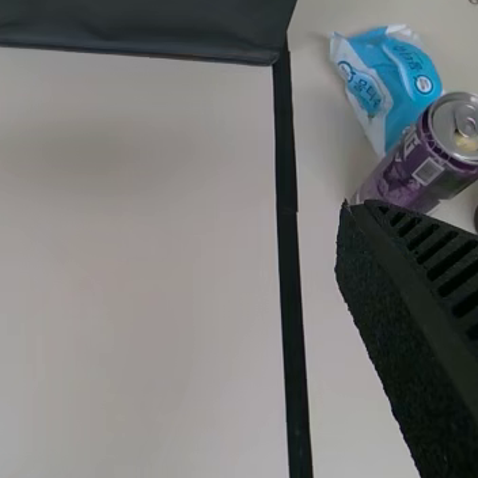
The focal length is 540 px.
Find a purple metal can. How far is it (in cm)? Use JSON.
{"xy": [456, 141], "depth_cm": 33.9}
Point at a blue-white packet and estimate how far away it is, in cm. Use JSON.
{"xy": [384, 67], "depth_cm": 47.6}
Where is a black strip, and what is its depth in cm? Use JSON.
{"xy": [284, 135], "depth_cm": 50.1}
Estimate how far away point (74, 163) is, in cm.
47.2
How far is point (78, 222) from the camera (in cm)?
45.0
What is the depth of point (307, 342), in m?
0.422
